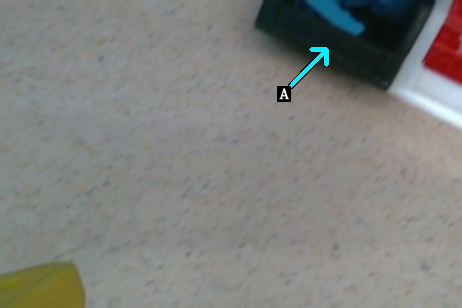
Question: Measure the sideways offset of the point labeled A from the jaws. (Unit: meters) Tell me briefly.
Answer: 0.036 m to the right to line up with the point labeled A.

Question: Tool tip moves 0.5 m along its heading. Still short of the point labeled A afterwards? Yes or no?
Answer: No.

